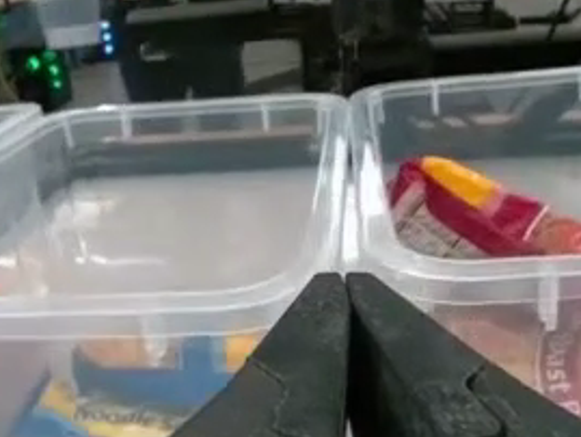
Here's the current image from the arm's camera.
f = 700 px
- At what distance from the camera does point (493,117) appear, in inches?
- Roughly 16.4 inches.
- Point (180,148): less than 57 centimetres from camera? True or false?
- True.
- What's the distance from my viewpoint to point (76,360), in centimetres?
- Roughly 20.9 centimetres.
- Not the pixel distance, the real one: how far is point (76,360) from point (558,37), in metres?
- Roughly 1.016 metres.
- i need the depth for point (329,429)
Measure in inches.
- Roughly 2.5 inches.
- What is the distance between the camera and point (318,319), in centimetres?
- Roughly 8.8 centimetres.
